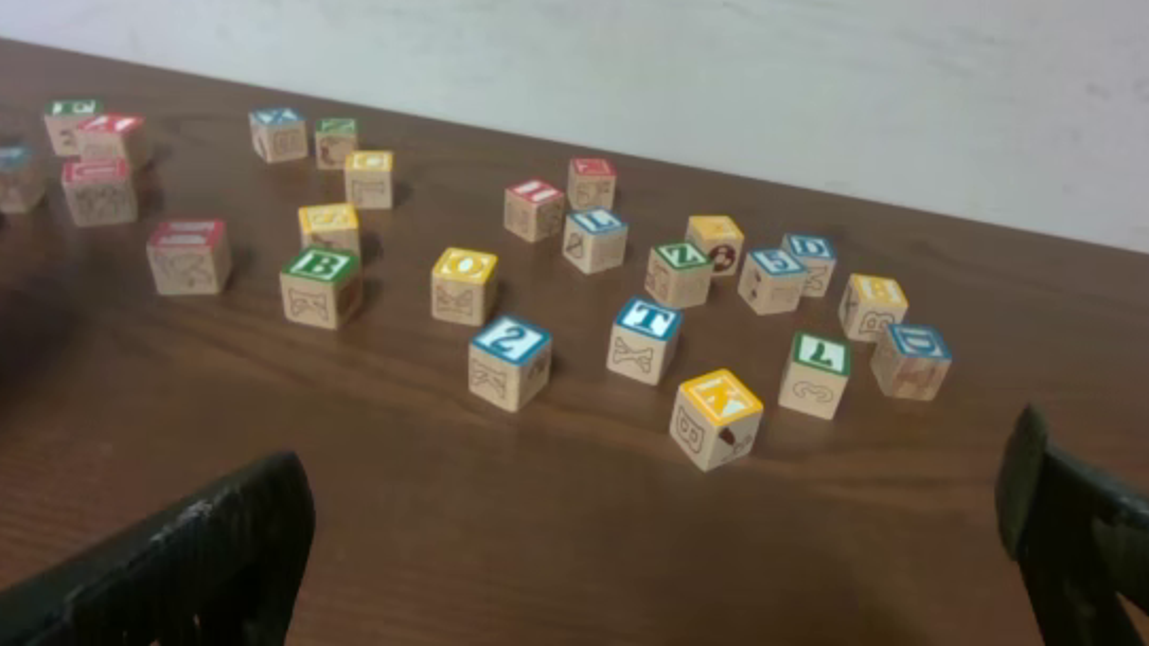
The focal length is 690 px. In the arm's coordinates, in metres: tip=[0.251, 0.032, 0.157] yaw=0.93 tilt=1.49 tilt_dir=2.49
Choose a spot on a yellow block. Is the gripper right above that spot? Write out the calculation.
Yellow block: at (465, 265)
Where the gripper would land: below the image
Error right in the image ≈ -0.087 m
Error up in the image ≈ 0.263 m
Image right, in the arm's axes = (cos(yaw), sin(yaw)) = (cos(0.93), sin(0.93)) = (0.598, 0.802)
Image up, in the arm's axes = (-sin(yaw), cos(yaw)) = (-0.802, 0.598)
Move = error right * image right + error up * image up = -0.087 * (0.598, 0.802) + 0.263 * (-0.802, 0.598) = (-0.263, 0.087) m
Goal = tip + move = (0.251, 0.032) + (-0.263, 0.087) = (-0.012, 0.119) m
Length of the move = sqrt((-0.263)^2 + 0.087^2) = 0.277 m
Lined up (within 0.02 m)? 0.277 >= 0.02, so no
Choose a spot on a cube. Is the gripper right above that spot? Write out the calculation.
Cube: at (643, 339)
Where the gripper would land: below the image
Error right in the image ≈ 0.013 m
Error up in the image ≈ 0.220 m
Image right, in the arm's axes = (cos(yaw), sin(yaw)) = (cos(0.93), sin(0.93)) = (0.598, 0.802)
Image up, in the arm's axes = (-sin(yaw), cos(yaw)) = (-0.802, 0.598)
Move = error right * image right + error up * image up = 0.013 * (0.598, 0.802) + 0.220 * (-0.802, 0.598) = (-0.169, 0.142) m
Goal = tip + move = (0.251, 0.032) + (-0.169, 0.142) = (0.082, 0.174) m
Length of the move = sqrt((-0.169)^2 + 0.142^2) = 0.221 m
Lined up (within 0.02 m)? 0.221 >= 0.02, so no
